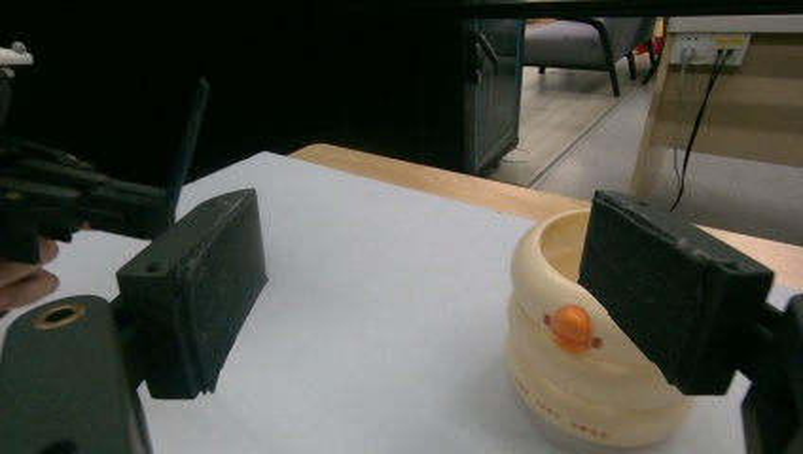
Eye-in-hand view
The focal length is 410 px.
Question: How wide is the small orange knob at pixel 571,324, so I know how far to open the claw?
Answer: 1.7 centimetres

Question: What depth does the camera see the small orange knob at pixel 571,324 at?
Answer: 17.9 centimetres

